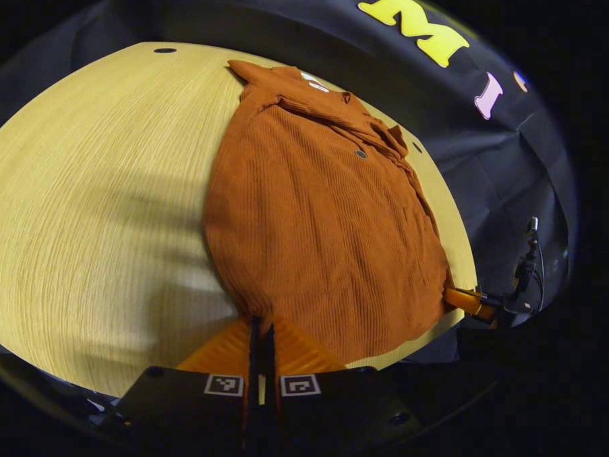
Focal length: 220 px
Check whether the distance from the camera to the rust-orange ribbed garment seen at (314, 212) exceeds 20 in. No
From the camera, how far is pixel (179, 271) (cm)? 12.4 cm
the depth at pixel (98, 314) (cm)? 7.8 cm
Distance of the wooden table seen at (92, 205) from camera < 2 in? No
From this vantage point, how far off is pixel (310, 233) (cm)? 18.9 cm
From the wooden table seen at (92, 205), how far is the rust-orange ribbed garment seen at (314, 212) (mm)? 192 mm
